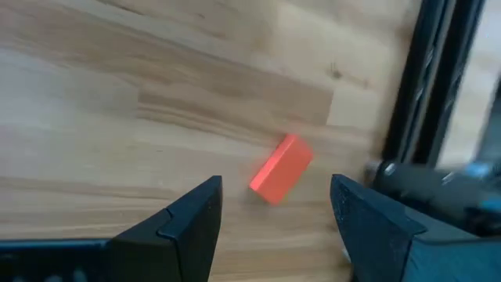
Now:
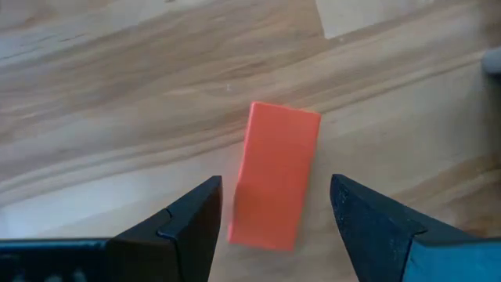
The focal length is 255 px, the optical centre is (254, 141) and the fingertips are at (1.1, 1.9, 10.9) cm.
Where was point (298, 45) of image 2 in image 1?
[316, 119]
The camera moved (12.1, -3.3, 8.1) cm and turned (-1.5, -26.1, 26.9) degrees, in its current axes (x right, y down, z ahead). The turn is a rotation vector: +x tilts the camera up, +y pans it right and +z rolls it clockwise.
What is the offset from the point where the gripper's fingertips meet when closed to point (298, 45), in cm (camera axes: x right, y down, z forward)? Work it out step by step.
Same point in image 1: (316, 119)
Lens distortion: small
With the camera's turn undone = (316, 119) rotated by (1.5, 26.1, -26.9) degrees = (436, 43)
Parallax in x = 436 - 298 = 138 px
Pixels from centre = 436 - 254 = 182 px
Depth = (focal length * move right - pixels from centre * move ahead) / parallax = (255 * 12.1 - 182 * 8.1) / 138 = (3085.5 - 1474.2) / 138 = 1611.3 / 138 = 11.7 cm
Right of the camera = (x - centre x) * depth / focal length = (298 - 254) * 11.7 / 255 = 2.0 cm
Down from the camera = (y - centre y) * depth / focal length = (45 - 141) * 11.7 / 255 = -4.4 cm
From the fingertips = (right, down, depth) - fingertips = (2.0, -4.4, 11.7) - (1.1, 1.9, 10.9) = (0.9, -6.3, 0.8) cm
Is that point where the fingertips would close? no
